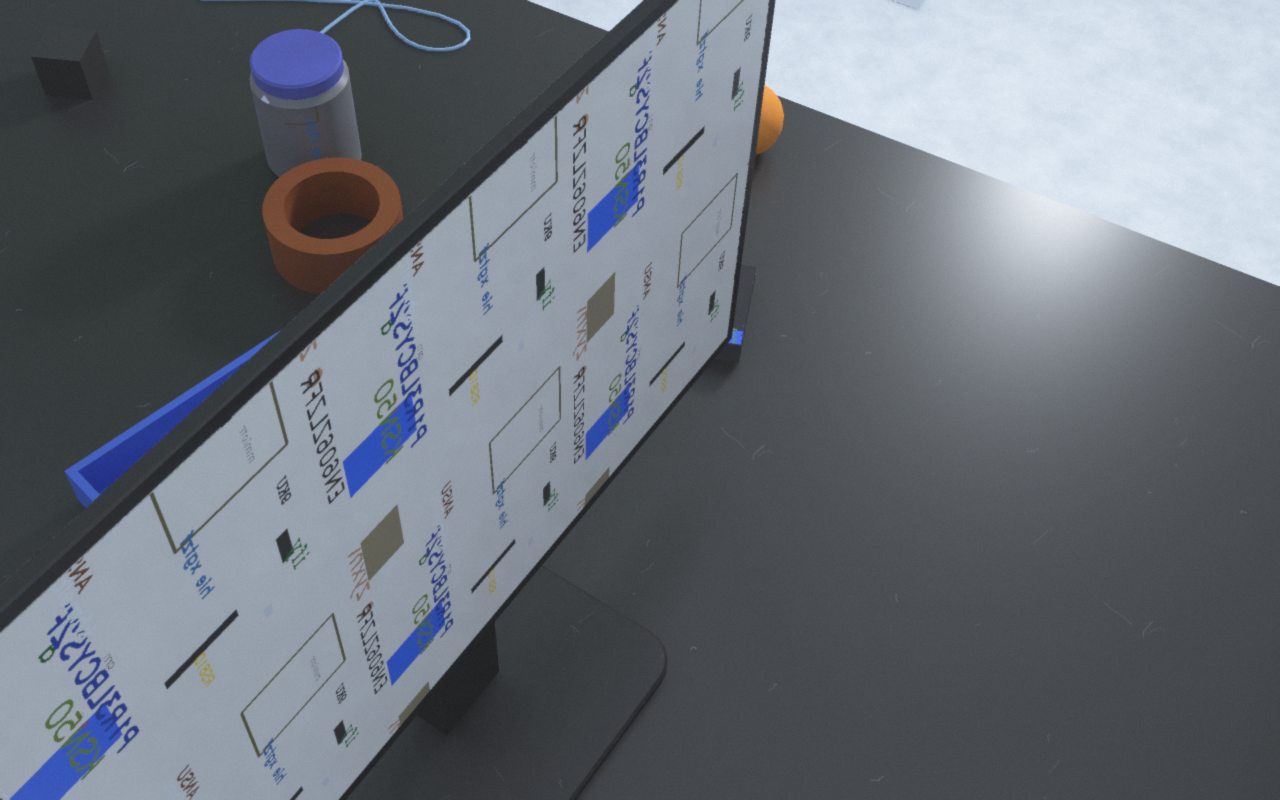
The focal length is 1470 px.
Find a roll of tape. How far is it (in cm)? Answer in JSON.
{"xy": [320, 199], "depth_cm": 120.9}
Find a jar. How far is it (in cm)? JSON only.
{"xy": [303, 100], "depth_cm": 116.4}
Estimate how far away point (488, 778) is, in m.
0.92
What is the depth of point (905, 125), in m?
2.56
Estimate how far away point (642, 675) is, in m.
0.96
